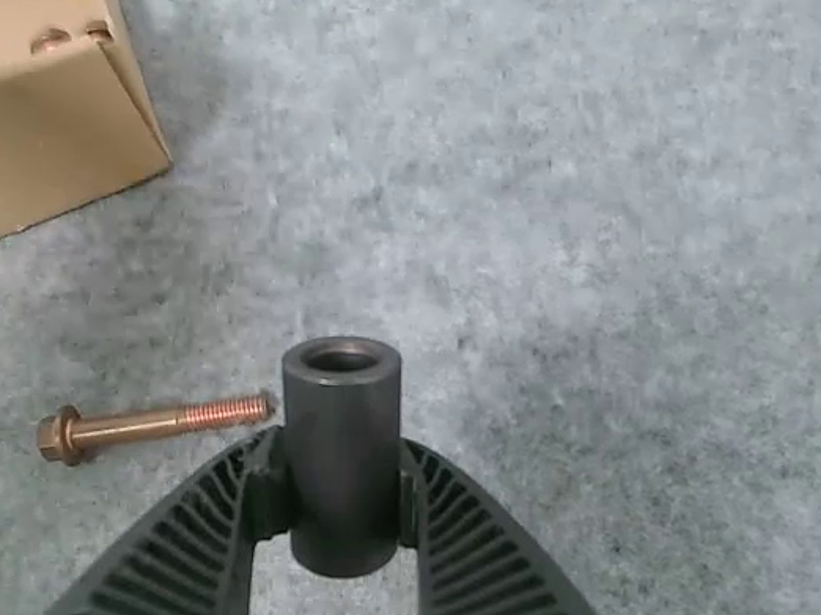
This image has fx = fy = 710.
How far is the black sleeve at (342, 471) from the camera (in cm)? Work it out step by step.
Physical size: about 4.3 cm
Edge pixels: (342, 337), (342, 578)
Size in the image = 578 - 337 = 241 px
Distance from the camera = focal length * physical size / size in the image = 710 * 4.3 / 241 = 12.7 cm
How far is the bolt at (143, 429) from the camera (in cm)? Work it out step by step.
Physical size: about 7.3 cm
Edge pixels: (36, 438), (262, 421)
Size in the image = sqrt((262 - 36)^2 + (438 - 421)^2) = 227 px
Distance from the camera = focal length * physical size / size in the image = 710 * 7.3 / 227 = 22.8 cm
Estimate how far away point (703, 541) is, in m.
0.214
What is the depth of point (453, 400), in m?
0.241
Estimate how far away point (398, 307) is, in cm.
25.7
